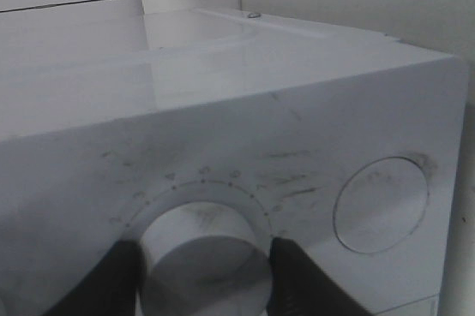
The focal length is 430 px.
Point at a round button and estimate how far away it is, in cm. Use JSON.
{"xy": [382, 202], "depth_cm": 14.3}
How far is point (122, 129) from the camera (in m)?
0.111
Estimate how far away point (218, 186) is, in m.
0.124
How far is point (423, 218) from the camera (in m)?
0.150
